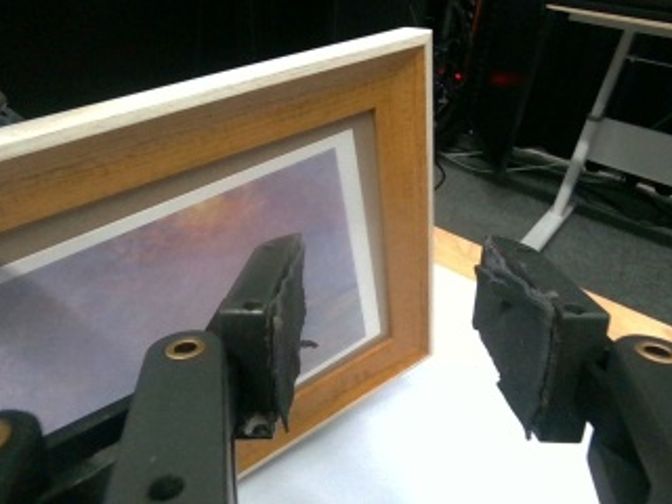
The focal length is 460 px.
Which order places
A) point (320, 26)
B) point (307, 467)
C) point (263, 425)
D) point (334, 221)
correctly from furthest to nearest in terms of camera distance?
point (320, 26) → point (307, 467) → point (334, 221) → point (263, 425)

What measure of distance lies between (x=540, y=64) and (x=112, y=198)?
1574 millimetres

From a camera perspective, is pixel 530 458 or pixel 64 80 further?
pixel 64 80

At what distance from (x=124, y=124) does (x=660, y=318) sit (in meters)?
1.548

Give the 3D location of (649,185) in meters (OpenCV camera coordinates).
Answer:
(1.286, -0.271, 1.828)

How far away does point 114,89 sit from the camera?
4.056ft

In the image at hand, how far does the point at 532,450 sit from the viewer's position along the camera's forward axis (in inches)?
11.17

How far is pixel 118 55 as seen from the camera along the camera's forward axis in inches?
47.54

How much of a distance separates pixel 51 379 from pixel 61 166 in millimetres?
84

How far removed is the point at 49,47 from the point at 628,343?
1322 mm

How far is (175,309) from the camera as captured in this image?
0.191 metres

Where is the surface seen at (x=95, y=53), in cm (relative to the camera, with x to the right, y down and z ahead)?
(-60.8, -50.3, 116.1)

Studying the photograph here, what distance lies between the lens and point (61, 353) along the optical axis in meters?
0.171

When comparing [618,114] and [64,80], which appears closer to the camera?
[64,80]

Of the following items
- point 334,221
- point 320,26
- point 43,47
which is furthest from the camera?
point 320,26

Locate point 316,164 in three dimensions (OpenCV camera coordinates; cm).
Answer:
(-0.9, -3.9, 20.2)

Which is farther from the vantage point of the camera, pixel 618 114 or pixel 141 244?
pixel 618 114

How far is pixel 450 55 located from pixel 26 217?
80.99 inches

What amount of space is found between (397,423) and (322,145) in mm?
191

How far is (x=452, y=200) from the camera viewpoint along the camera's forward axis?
175.0 centimetres

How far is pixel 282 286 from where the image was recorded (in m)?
0.080

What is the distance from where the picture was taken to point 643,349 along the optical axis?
0.066m

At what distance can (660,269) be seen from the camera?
147.2 centimetres
